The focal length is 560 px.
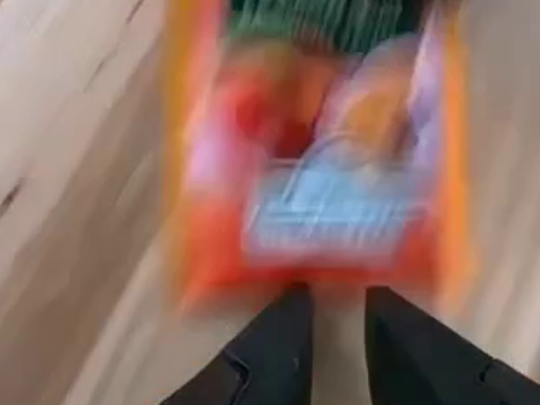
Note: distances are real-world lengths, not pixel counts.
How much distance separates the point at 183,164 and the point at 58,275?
28mm

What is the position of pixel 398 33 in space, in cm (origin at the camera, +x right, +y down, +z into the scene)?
(2.7, -3.5, 11.6)

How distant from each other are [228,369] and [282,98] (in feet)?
0.18

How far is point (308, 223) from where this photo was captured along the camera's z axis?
0.10 meters

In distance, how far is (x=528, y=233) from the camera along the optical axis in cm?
12.0

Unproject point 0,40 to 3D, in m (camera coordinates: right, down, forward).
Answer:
(-0.045, -0.027, 0.097)

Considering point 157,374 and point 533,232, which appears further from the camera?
point 533,232

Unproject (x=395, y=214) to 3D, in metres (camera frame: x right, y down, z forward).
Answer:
(0.025, 0.002, 0.110)

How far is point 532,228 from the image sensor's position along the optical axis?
120 millimetres

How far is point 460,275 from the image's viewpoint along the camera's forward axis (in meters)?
0.11

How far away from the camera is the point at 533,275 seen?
0.390 ft

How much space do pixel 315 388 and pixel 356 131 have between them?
50 millimetres

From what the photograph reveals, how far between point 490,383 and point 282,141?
0.06 m

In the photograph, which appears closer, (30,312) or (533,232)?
(30,312)

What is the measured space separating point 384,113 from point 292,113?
0.02m

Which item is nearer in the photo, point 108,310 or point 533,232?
point 108,310

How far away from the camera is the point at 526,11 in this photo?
4.95 inches

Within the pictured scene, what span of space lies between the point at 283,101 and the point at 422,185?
0.107ft

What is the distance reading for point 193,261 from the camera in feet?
0.33

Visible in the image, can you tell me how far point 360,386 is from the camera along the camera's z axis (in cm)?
10.7

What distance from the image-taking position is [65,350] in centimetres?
9.4
